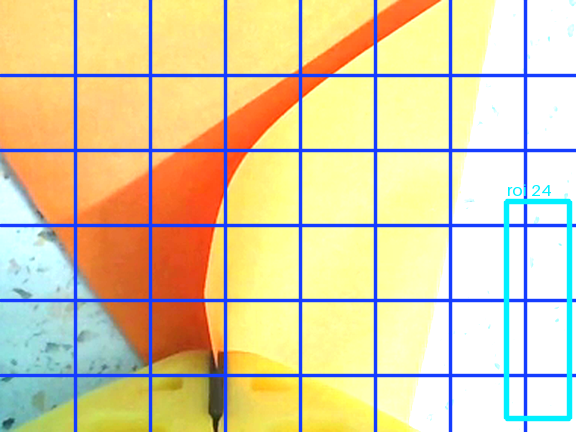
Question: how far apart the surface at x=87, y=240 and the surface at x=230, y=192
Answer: It's about 24 mm.

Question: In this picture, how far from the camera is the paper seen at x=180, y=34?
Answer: 88 mm or so.

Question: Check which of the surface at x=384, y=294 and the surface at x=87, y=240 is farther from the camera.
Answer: The surface at x=384, y=294 is deeper.

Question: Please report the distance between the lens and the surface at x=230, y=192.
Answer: 94 mm.

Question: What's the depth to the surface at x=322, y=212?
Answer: Its depth is about 102 mm.

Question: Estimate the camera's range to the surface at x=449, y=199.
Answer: 117 mm or so.

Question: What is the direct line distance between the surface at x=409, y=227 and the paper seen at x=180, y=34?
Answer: Looks like 54 mm.

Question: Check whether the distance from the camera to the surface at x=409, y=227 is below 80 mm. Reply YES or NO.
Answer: NO

